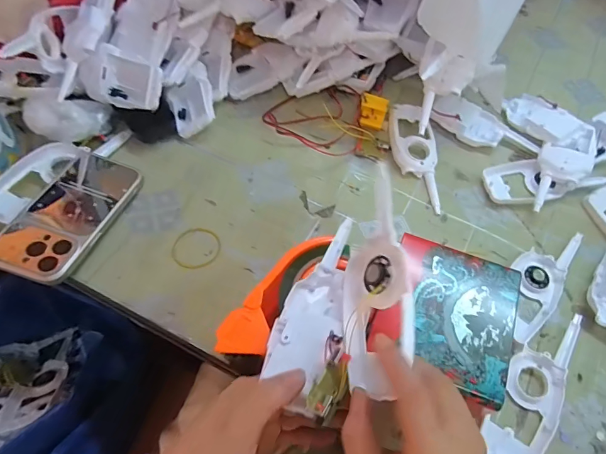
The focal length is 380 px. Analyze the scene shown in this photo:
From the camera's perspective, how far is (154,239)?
438mm

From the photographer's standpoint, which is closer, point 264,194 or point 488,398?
point 488,398

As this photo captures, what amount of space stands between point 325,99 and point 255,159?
0.139 meters

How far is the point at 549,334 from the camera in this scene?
1.197 feet

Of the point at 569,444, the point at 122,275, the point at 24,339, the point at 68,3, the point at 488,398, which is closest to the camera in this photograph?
the point at 488,398

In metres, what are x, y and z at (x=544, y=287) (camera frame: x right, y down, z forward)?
(0.267, 0.067, 0.384)

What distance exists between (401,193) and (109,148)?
0.351 m

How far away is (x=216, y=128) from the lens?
51.8cm

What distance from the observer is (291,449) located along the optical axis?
17.78 inches

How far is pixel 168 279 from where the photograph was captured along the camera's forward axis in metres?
0.414

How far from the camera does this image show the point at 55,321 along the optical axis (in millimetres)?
626

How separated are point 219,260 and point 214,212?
60mm

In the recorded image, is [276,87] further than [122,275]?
Yes

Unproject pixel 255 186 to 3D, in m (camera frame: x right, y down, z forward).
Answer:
(-0.052, -0.047, 0.472)

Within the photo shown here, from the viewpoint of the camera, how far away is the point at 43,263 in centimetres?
39.9

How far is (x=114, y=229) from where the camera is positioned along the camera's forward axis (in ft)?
1.460

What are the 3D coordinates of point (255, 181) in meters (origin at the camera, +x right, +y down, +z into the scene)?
(-0.052, -0.053, 0.474)

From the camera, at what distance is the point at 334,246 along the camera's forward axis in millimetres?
331

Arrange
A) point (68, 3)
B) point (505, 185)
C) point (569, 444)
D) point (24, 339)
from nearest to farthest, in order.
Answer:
point (569, 444)
point (505, 185)
point (68, 3)
point (24, 339)

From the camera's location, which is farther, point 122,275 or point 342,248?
point 122,275

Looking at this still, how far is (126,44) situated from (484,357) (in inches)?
19.99

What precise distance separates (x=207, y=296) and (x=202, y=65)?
301 millimetres

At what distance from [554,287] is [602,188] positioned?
0.167 metres
